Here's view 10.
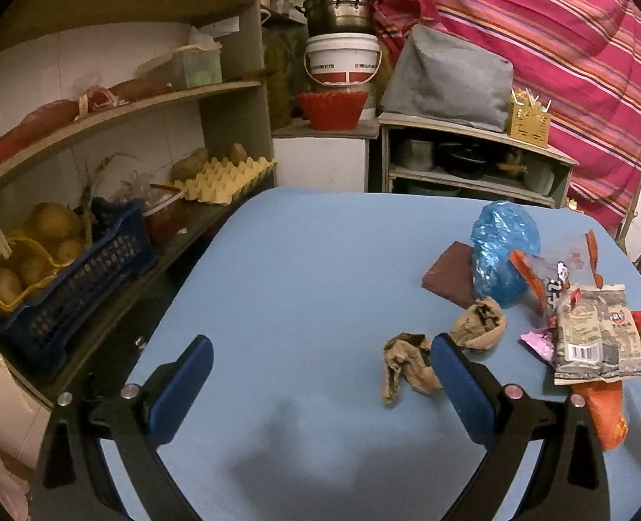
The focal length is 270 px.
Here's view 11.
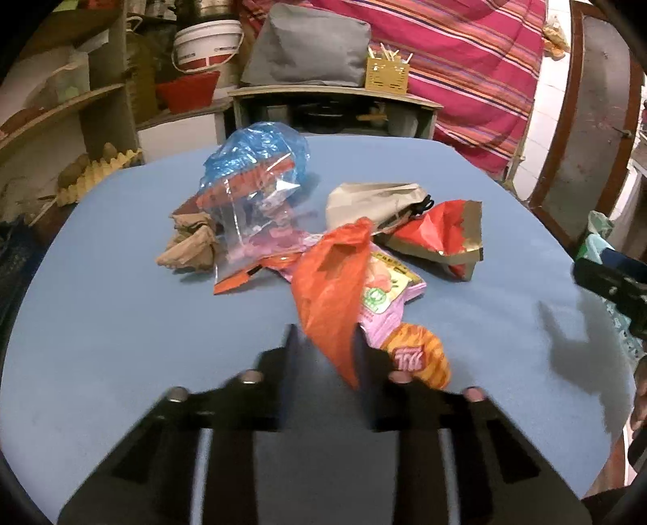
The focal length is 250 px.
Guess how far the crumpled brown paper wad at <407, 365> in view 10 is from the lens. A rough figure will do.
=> 0.16m
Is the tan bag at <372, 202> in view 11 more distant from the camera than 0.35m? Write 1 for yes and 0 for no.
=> 0
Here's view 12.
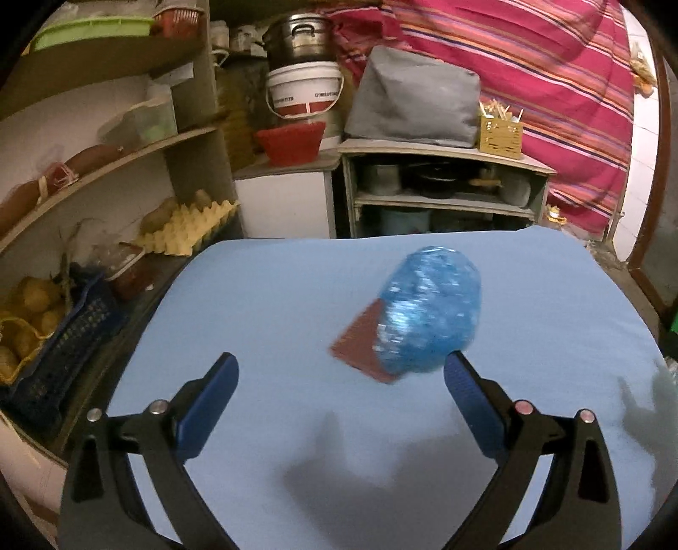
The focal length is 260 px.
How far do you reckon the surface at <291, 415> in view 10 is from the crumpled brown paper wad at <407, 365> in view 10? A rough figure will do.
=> 0.09m
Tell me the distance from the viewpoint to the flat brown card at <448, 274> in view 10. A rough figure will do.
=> 0.25m
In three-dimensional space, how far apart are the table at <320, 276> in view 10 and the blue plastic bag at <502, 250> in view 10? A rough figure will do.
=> 0.18m
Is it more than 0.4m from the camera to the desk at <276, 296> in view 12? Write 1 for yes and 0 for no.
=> 0
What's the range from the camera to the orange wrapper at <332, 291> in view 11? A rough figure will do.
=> 0.13m
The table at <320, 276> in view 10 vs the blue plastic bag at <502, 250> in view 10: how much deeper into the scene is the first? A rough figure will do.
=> 0.07m
